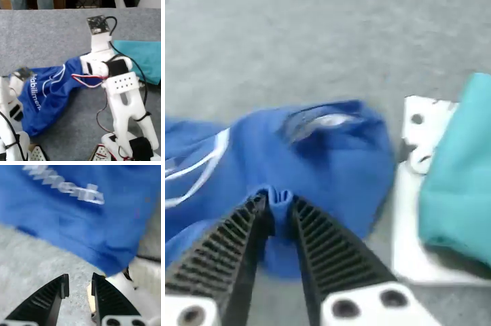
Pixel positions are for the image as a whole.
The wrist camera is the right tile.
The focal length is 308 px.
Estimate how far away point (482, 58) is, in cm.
27.4
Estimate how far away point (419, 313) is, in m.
0.07
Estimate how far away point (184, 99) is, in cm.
28.3
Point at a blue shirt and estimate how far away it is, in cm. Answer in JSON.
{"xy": [328, 160], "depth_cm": 22.7}
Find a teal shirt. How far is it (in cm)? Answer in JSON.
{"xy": [470, 184], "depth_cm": 22.0}
